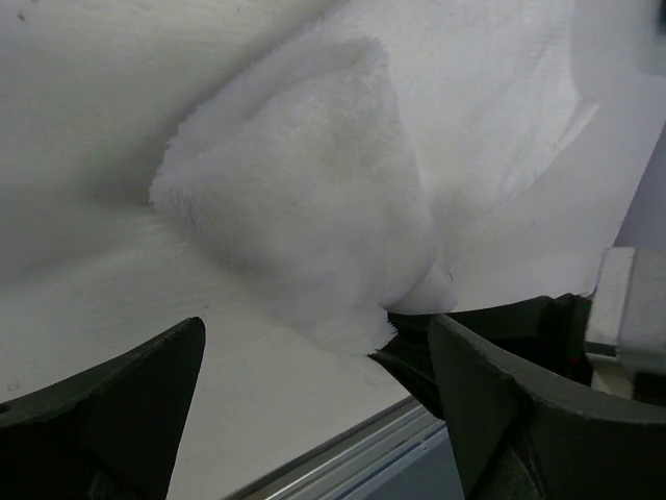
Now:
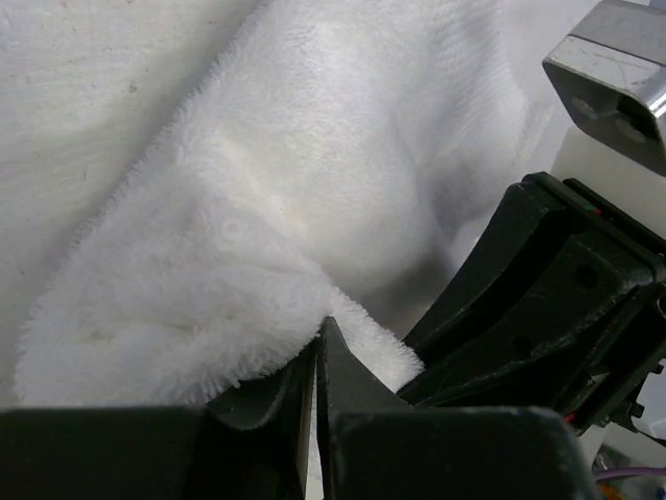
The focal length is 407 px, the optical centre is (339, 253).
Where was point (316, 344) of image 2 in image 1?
on the gripper
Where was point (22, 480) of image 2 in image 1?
on the gripper
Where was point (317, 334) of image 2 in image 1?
on the gripper
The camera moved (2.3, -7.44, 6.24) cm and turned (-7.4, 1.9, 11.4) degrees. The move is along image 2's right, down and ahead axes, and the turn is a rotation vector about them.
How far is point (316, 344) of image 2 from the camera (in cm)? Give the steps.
Same point in image 1: it moves with the camera, so can't triangulate
Depth ≈ 11.6 cm
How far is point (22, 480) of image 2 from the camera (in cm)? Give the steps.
Same point in image 1: it moves with the camera, so can't triangulate
Depth ≈ 3.0 cm
